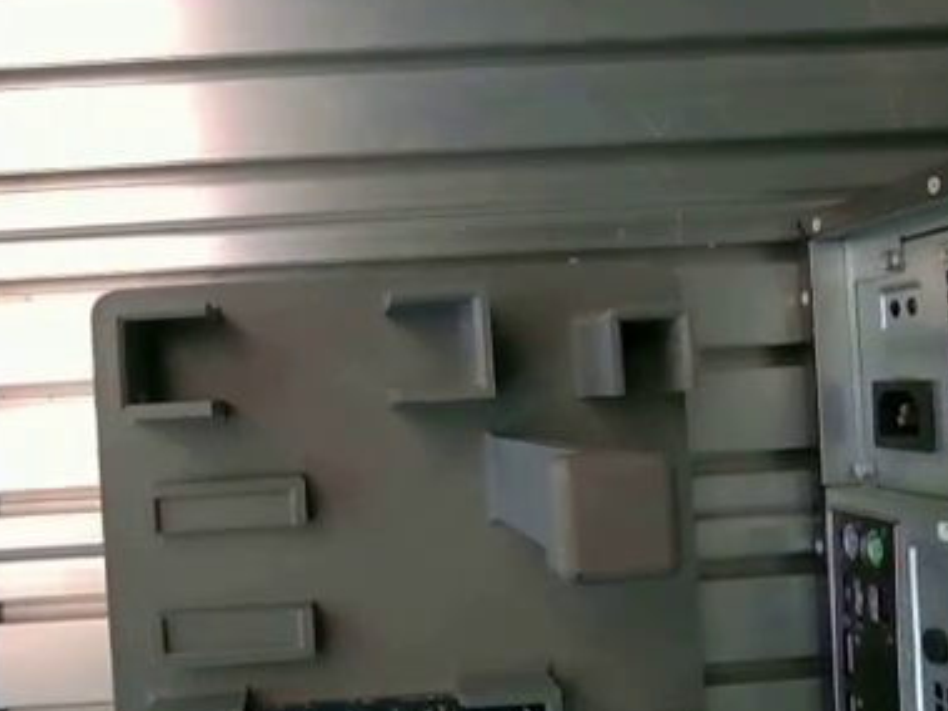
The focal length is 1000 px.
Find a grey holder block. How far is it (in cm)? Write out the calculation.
Location: (591, 504)
Edges: (581, 449), (581, 582)
Span in the image = 582 - 449 = 133 px
Actual span: about 3.0 cm
Distance from the camera = focal length * actual span / span in the image = 1000 * 3.0 / 133 = 22.6 cm
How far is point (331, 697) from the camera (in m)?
0.363
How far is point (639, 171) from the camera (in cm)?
37.5
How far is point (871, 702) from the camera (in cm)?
33.7
